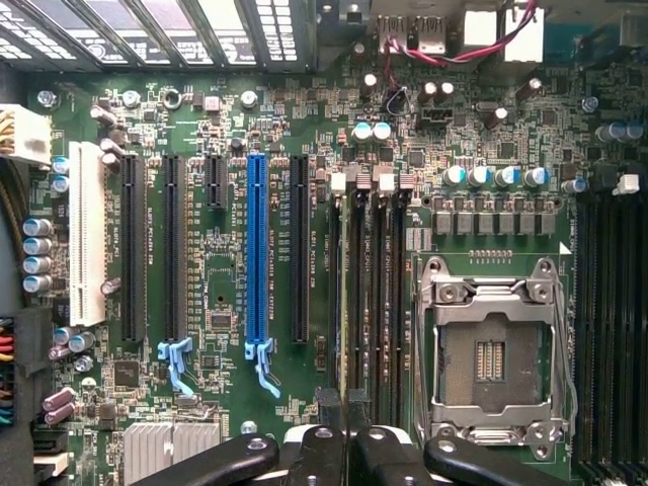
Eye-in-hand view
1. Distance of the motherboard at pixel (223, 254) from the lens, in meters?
Roughly 0.201 meters from the viewpoint.
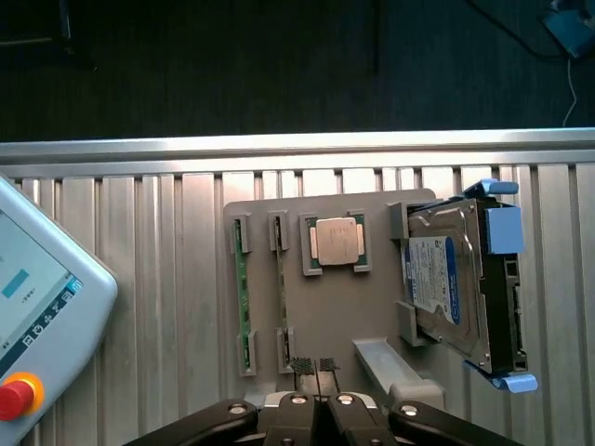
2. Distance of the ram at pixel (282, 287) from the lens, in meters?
Roughly 0.341 meters from the viewpoint.
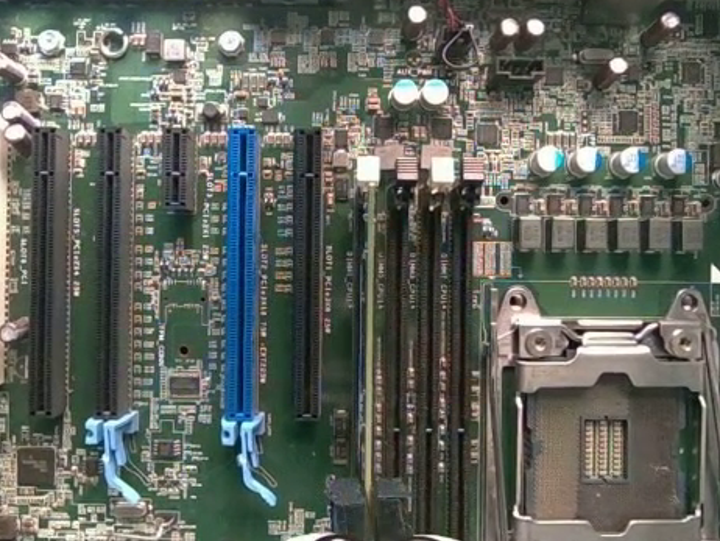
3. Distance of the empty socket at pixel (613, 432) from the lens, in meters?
Roughly 0.202 meters from the viewpoint.
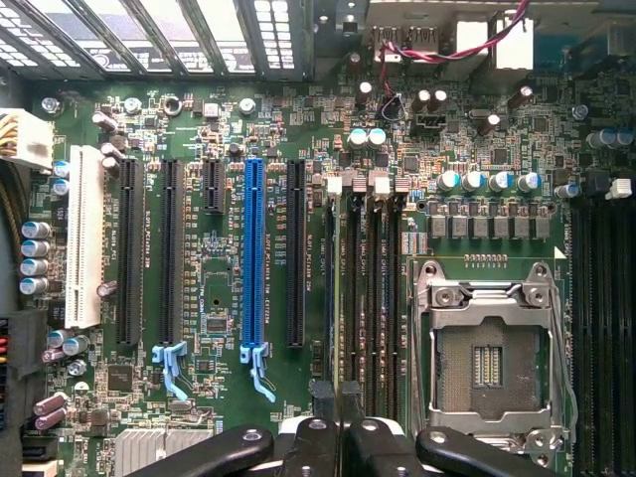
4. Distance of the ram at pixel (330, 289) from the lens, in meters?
Roughly 0.194 meters from the viewpoint.
